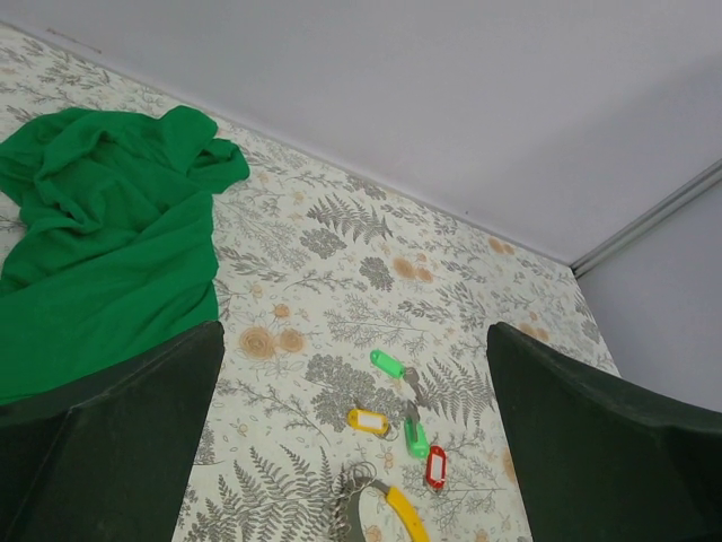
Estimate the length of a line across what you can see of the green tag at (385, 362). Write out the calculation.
Actual span ≈ 4.9 cm
Edge pixels: (370, 352), (403, 374)
Apparent span = sqrt((403 - 370)^2 + (374 - 352)^2) = 40 px
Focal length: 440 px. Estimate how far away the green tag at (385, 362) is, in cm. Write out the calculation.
Depth = focal length * actual span / apparent span = 440 * 4.9 / 40 = 53.9 cm
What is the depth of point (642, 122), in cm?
74.7
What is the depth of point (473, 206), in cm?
87.4
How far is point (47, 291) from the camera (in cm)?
34.7
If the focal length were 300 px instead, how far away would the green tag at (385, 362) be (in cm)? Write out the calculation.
Depth = focal length * actual span / apparent span = 300 * 4.9 / 40 = 36.8 cm
